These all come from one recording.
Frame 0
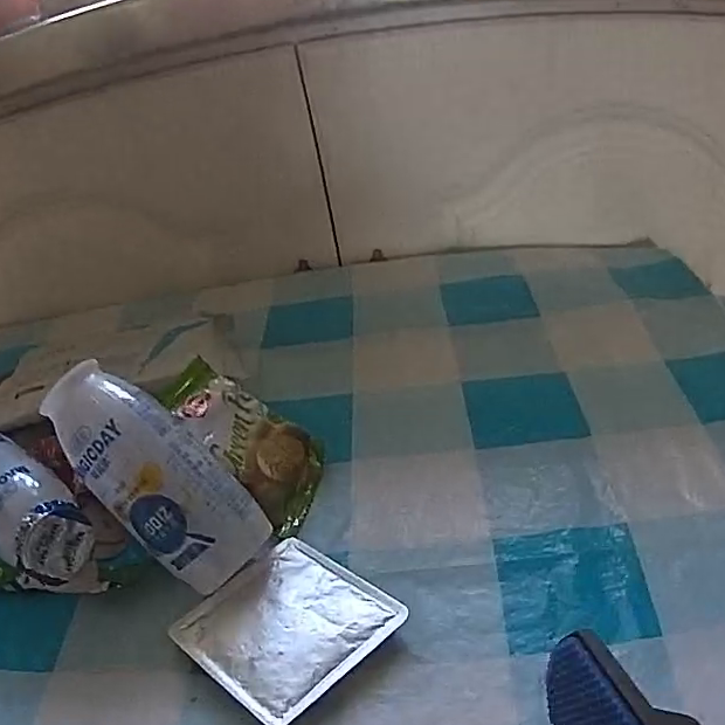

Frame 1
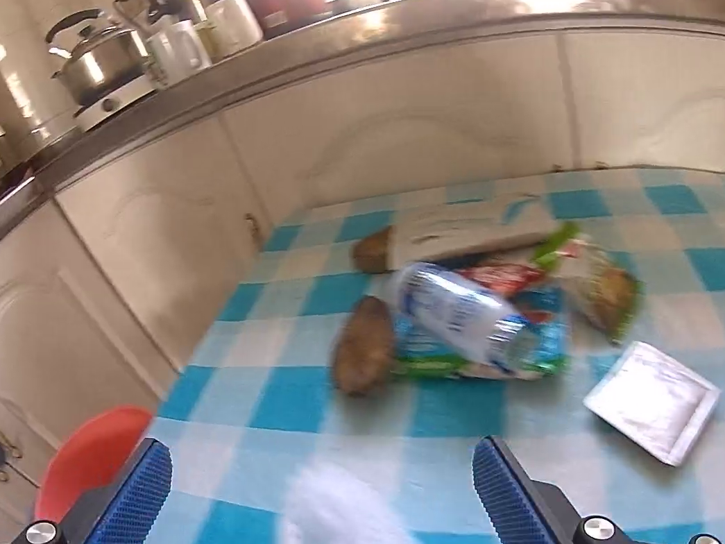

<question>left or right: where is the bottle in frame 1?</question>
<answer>right</answer>
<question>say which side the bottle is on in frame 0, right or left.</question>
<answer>left</answer>
